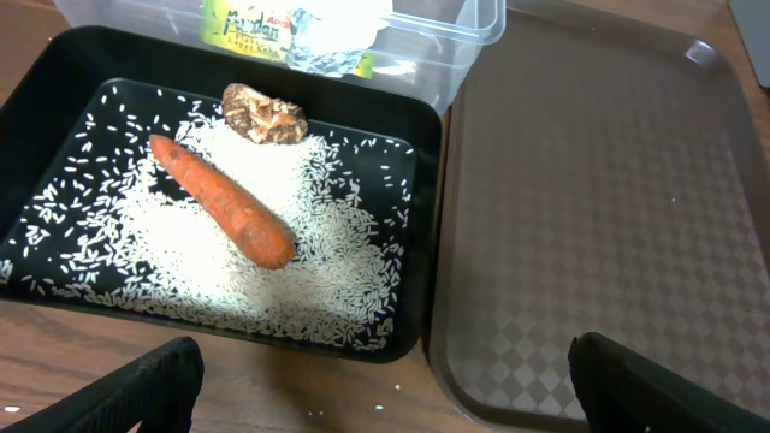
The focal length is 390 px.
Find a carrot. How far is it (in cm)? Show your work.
Position in the image: (258, 232)
Edge pixels: (208, 210), (235, 183)
Size in the image = sqrt((235 - 208)^2 + (210 - 183)^2) = 38 px
True size: about 2.4 cm
Distance from the camera = focal length * true size / size in the image = 390 * 2.4 / 38 = 24.6 cm
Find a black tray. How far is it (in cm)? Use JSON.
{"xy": [94, 59], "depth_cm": 28.0}
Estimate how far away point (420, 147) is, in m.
0.308
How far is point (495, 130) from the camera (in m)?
0.334
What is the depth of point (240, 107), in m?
0.274
